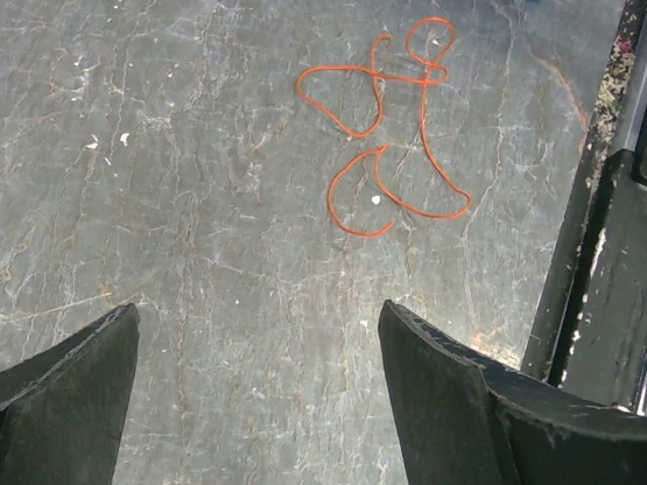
range offset point (528,164) behind point (84,301) (millimetres) ... 99
range offset point (475,20) behind point (261,182) (millimetres) ... 75
range offset point (342,236) behind point (57,364) (millimetres) ... 305
point (430,314) to point (342,236) straight line (millimetres) ... 90
estimated 3D distance, point (475,20) to point (528,164) (millimetres) ... 141
depth to point (430,314) (millimetres) ... 396
